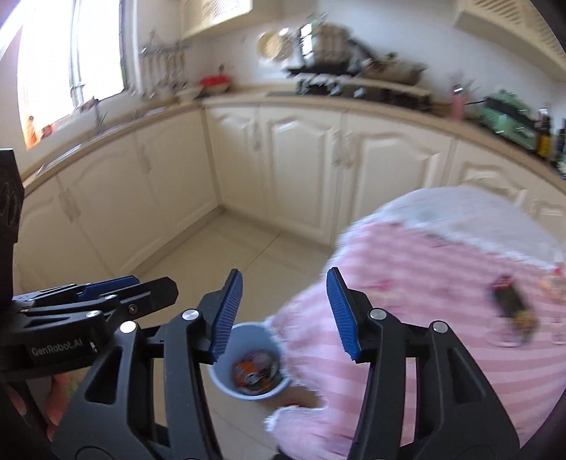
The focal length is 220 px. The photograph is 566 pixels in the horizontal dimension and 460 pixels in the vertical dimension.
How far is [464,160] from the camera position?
0.524 m

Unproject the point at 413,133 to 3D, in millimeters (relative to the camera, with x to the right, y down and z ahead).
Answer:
(428, -282, 596)

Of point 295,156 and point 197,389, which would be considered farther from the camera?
point 295,156

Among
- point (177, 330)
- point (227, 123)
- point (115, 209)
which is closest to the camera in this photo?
point (177, 330)

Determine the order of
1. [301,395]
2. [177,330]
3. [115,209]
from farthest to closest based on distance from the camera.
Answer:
[115,209] → [301,395] → [177,330]

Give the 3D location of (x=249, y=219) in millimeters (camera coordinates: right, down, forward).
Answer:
(-225, 9, 1403)

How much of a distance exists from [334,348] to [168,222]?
47.54 inches

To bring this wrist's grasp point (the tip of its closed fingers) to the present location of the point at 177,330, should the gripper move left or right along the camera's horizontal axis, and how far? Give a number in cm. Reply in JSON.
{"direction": "left", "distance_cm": 4.0}

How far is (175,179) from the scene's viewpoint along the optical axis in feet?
3.550

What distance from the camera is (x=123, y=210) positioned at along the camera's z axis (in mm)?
857

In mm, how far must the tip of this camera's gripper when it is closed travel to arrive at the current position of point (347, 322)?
57

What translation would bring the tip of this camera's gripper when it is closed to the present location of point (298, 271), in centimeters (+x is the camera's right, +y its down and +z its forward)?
(7.1, 23.0, 95.4)

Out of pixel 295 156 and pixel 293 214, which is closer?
pixel 295 156

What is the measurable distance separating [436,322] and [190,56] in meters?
1.992

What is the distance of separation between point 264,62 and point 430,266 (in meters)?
1.619

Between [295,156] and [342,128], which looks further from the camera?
[295,156]

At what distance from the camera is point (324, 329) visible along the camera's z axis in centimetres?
16.2

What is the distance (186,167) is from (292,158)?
0.613 metres

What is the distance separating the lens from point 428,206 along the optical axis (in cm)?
28.0

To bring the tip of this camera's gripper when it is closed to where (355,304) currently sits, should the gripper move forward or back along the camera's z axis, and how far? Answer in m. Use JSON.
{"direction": "back", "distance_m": 0.046}

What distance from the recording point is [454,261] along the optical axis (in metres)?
0.193

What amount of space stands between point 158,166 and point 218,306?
1.113 metres

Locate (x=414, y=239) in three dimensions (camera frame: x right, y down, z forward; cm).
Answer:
(15.5, 2.5, 22.7)

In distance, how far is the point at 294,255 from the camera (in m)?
1.173

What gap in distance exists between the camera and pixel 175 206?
114.0 centimetres

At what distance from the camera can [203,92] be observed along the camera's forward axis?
1.381m

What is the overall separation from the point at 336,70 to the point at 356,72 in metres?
0.096
